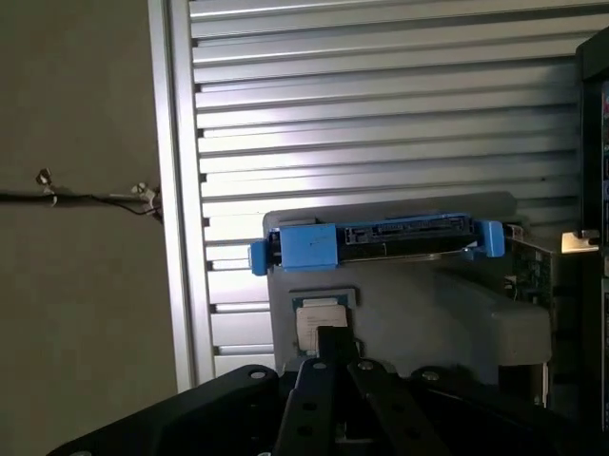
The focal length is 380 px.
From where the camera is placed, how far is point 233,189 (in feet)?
1.07

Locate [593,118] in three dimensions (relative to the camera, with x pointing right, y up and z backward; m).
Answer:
(0.224, 0.089, -0.287)

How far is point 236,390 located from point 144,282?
3.613 ft

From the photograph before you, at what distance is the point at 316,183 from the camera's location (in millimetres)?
322

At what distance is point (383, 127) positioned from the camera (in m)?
0.32

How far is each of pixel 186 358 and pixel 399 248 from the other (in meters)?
0.24

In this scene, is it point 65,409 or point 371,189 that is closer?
point 371,189

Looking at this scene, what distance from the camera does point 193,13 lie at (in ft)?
1.04

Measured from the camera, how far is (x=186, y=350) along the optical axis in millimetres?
329

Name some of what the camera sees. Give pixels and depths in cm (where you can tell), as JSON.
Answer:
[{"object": "grey holder", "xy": [428, 314], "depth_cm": 31.3}, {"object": "cpu", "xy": [313, 322]}]

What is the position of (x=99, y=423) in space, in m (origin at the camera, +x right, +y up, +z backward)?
(-0.622, -0.582, -1.127)

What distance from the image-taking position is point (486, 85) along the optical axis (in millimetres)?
309

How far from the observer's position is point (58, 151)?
1099mm

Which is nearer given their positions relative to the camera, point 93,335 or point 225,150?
point 225,150

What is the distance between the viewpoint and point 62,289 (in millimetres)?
1116

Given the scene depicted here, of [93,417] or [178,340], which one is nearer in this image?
[178,340]

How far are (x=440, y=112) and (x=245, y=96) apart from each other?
0.543 ft

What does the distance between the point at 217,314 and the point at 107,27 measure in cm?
108.7
